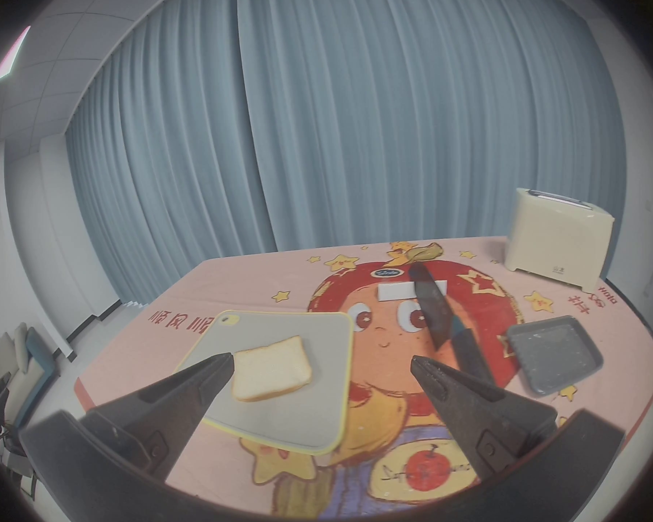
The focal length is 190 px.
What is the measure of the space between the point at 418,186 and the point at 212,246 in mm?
1330

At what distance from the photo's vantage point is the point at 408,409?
0.150 m

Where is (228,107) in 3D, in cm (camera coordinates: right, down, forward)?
(-51.5, -81.8, 76.0)

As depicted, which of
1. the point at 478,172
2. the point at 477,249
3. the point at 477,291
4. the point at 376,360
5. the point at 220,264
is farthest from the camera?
the point at 478,172

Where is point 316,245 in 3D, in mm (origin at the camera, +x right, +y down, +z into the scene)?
(-54, -91, 1075)

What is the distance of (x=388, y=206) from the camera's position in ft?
3.028

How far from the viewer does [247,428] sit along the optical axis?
0.480ft

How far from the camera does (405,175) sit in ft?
2.746

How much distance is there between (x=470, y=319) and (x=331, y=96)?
993 millimetres

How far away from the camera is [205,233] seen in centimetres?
116.5

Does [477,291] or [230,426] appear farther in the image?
[477,291]

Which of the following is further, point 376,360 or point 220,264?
point 220,264

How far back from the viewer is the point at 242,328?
0.292 meters

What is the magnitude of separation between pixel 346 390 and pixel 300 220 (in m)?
0.944

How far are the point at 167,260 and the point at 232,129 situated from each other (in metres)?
1.231

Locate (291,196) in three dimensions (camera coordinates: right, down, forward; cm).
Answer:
(-19.1, -35.3, 98.4)

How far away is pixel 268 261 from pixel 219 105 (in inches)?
38.77

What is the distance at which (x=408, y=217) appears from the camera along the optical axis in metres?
0.931

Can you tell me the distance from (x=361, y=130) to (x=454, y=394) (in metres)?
0.994

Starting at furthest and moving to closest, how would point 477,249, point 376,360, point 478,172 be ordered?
1. point 478,172
2. point 477,249
3. point 376,360

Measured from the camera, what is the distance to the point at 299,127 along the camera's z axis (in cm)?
80.9

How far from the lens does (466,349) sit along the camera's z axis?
0.138m

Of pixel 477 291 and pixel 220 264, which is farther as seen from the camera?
pixel 220 264
